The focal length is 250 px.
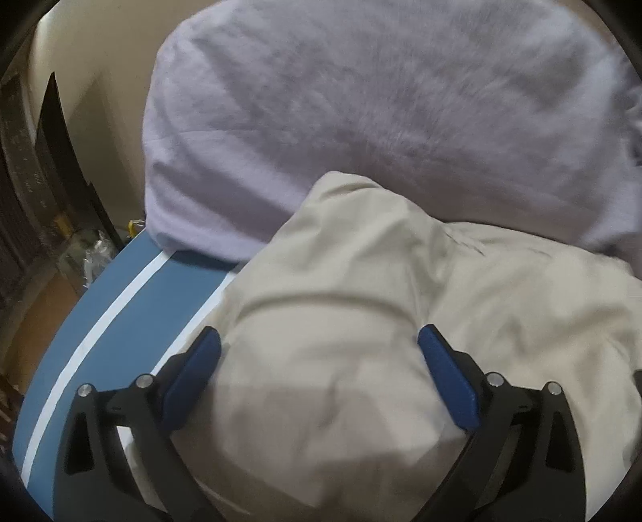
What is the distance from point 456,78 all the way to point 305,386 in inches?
7.43

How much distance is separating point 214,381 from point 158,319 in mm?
156

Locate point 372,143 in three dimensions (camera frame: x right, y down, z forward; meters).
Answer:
(0.034, -0.077, 0.145)

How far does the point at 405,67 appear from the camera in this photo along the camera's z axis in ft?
0.371

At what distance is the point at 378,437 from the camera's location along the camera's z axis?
0.244 ft

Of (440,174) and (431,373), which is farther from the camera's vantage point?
(440,174)

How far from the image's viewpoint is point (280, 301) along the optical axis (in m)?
0.106

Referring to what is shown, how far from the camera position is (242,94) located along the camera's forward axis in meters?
0.155

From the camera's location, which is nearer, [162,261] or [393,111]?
[393,111]

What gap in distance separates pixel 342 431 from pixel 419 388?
1.41 inches

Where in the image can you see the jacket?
[353, 257]

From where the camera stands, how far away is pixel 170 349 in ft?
0.581

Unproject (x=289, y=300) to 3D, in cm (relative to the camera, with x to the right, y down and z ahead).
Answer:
(-1.3, 1.6, 10.5)

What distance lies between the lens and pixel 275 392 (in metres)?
0.085

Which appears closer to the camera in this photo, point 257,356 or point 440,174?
point 257,356

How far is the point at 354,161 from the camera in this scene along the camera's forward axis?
156 mm

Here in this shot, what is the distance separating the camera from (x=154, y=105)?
0.229m

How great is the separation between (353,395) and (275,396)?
30 mm
